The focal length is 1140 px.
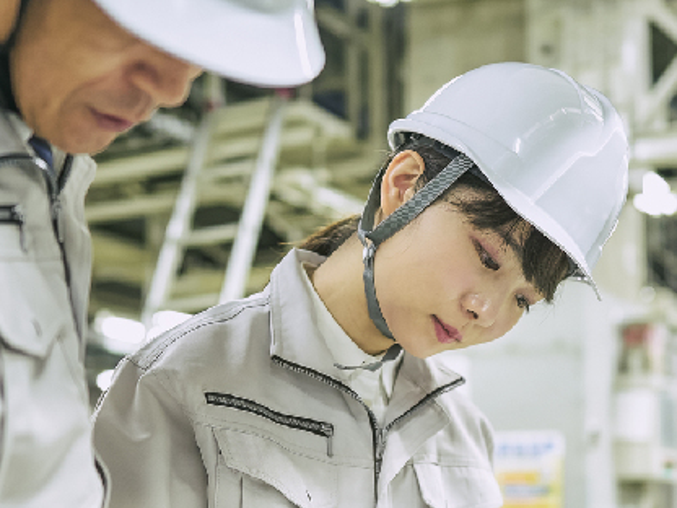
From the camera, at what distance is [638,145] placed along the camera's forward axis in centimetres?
598

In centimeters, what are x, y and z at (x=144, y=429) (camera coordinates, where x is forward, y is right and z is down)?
(153, -26, 24)

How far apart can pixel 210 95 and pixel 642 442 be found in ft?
11.7

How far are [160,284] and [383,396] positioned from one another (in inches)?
186

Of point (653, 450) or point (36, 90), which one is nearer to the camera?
point (36, 90)

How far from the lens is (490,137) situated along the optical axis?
163 cm

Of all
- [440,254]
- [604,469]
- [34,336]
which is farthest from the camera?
[604,469]

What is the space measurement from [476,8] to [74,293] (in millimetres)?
5527

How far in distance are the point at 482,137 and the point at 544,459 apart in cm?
359

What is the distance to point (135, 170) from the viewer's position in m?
7.66

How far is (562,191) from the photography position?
163 centimetres

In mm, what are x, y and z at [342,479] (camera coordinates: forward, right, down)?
(1635, 6, 327)

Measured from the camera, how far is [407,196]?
167 cm

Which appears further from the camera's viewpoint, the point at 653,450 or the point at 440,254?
the point at 653,450

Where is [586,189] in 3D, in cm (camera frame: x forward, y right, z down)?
(164, 35, -9)

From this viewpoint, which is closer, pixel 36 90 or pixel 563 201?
pixel 36 90

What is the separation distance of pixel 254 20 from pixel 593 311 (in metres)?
4.31

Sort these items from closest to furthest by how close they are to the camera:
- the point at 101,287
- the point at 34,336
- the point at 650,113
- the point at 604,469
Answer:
the point at 34,336 → the point at 604,469 → the point at 650,113 → the point at 101,287

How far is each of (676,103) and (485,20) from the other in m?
5.73

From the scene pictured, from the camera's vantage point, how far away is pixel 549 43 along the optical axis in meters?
6.07

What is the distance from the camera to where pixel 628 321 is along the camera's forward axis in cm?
548

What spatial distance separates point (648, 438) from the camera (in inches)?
205

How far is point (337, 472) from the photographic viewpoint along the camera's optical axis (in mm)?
1636
